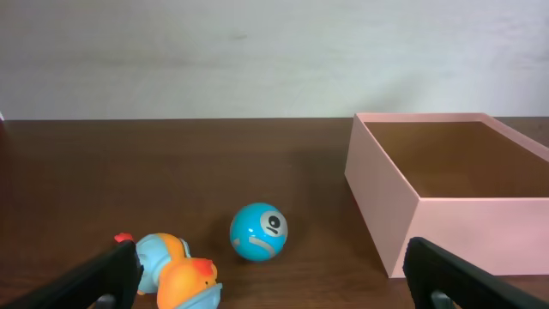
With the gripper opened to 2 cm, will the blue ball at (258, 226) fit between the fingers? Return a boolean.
False
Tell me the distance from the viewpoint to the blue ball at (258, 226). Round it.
The depth of the blue ball at (258, 226) is 26 cm.
